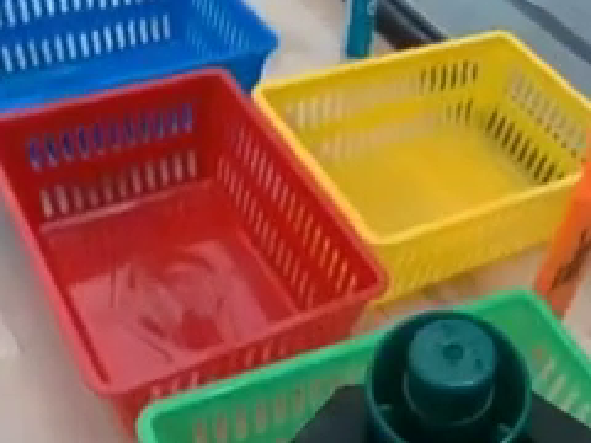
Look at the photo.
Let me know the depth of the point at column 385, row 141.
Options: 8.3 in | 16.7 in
16.7 in

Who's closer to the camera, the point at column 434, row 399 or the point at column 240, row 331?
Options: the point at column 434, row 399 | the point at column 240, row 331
the point at column 434, row 399

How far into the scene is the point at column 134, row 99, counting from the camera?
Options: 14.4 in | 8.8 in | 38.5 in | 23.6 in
14.4 in

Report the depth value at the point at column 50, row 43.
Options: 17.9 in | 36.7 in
17.9 in

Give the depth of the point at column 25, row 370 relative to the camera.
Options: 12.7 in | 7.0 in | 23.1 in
12.7 in

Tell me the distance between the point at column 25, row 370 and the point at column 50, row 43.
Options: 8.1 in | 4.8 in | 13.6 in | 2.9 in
8.1 in

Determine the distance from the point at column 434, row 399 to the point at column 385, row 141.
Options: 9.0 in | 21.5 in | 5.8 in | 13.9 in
13.9 in

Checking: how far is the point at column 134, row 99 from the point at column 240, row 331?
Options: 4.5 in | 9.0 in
4.5 in

